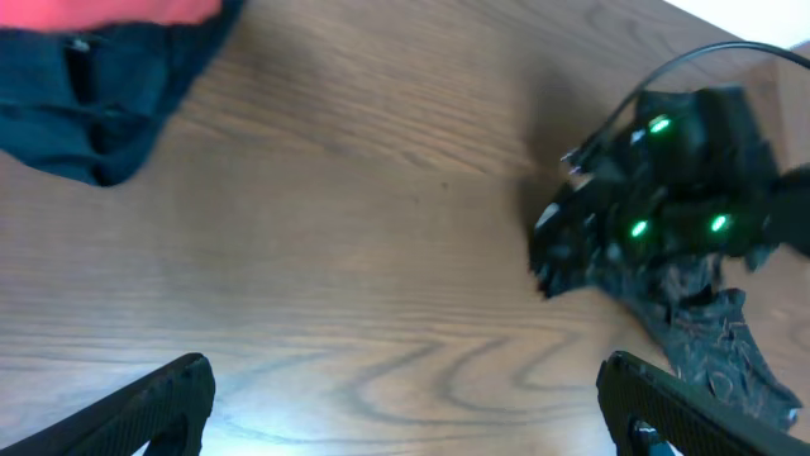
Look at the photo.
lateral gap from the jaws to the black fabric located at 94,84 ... left by 0.20 meters
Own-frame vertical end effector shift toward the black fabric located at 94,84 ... up
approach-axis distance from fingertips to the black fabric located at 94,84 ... 0.20 meters
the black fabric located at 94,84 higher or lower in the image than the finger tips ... higher
